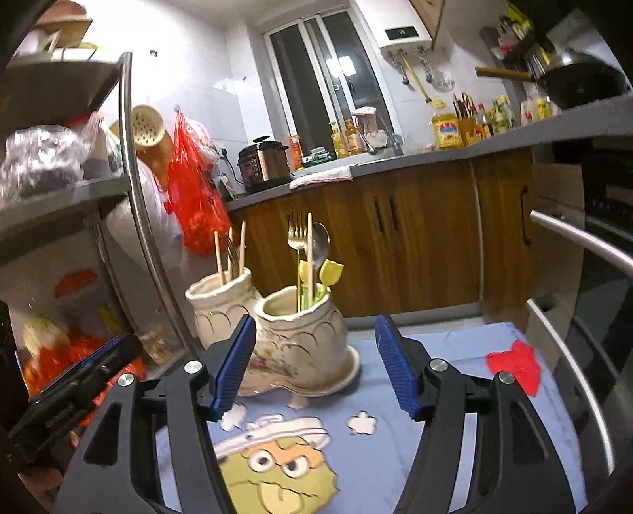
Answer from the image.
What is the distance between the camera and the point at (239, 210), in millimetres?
1163 millimetres

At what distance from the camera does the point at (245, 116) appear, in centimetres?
140.7 centimetres

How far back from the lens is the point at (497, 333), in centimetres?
24.1 centimetres

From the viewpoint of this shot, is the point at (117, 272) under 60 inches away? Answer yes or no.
Yes

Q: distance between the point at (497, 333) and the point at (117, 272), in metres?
0.969 metres

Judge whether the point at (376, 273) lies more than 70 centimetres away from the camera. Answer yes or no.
Yes

